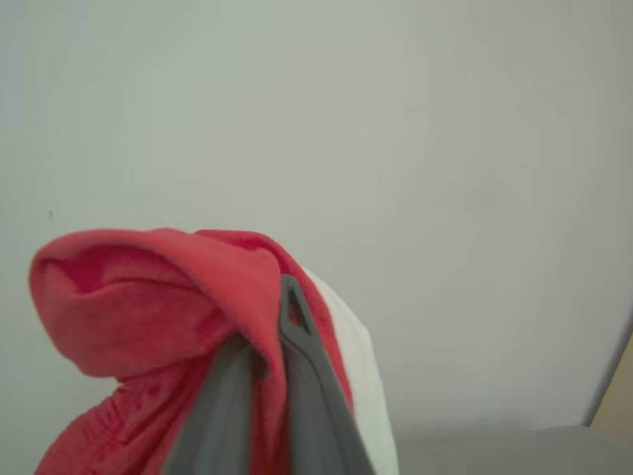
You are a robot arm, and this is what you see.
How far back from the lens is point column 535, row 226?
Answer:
Around 58.1cm.
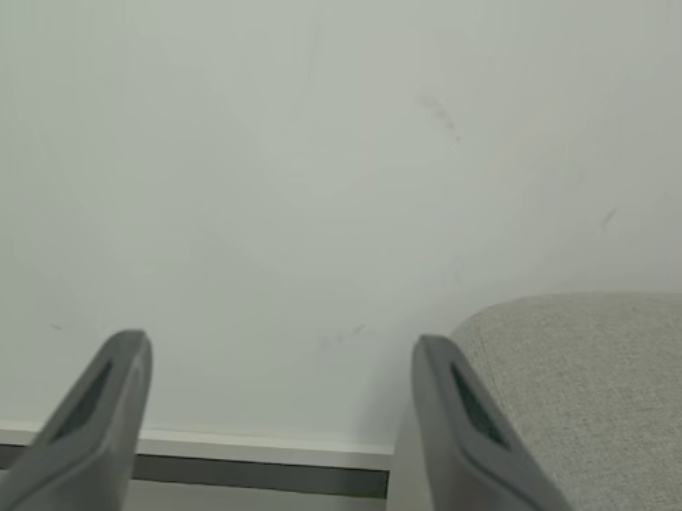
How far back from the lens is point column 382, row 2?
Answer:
Around 53.6cm.
